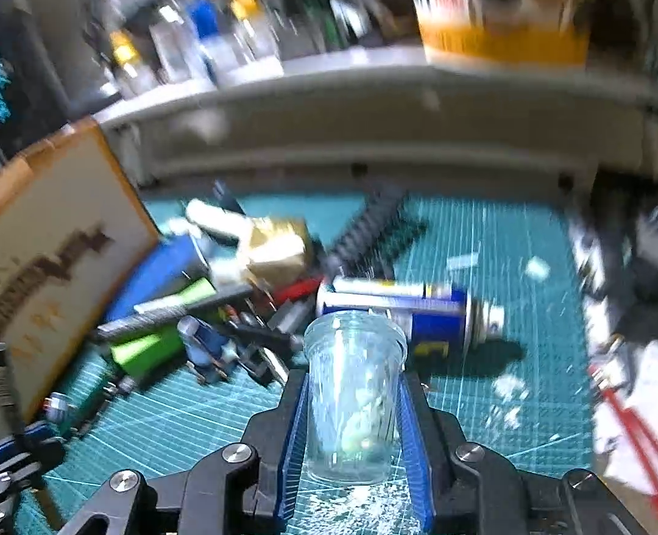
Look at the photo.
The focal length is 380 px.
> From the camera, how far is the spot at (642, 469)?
Close to 5.5 inches.
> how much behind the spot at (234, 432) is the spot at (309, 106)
Roughly 6.8 inches farther from the camera.
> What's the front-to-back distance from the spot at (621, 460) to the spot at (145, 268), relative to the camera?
Estimated 7.7 inches.
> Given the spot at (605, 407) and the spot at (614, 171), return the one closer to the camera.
The nearer one is the spot at (605, 407).
